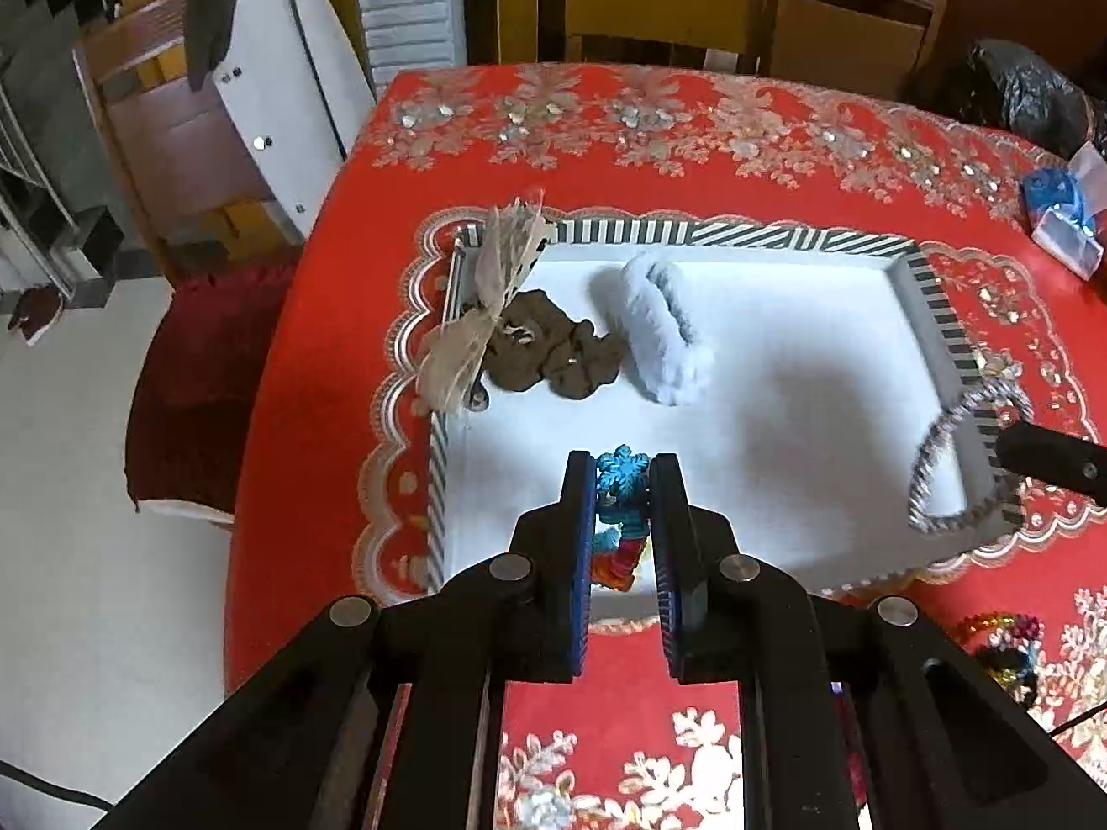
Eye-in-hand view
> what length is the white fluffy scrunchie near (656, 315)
8.7 centimetres
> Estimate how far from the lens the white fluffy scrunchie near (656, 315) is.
26.9 centimetres
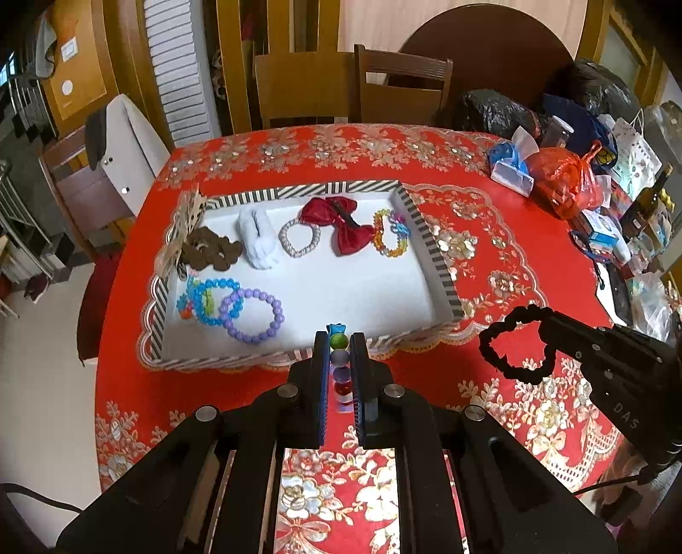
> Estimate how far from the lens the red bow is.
34.6 centimetres
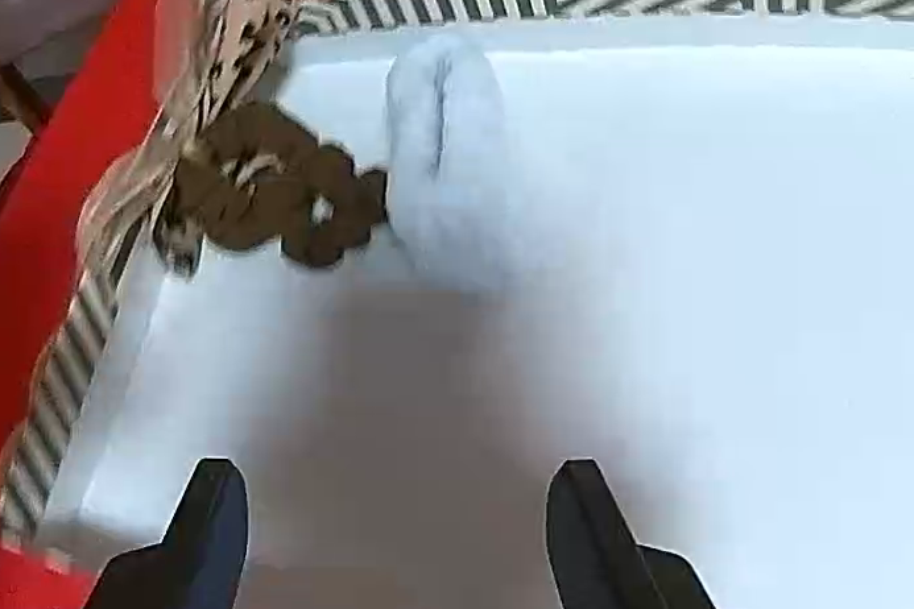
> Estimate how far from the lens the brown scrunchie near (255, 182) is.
28.6 centimetres
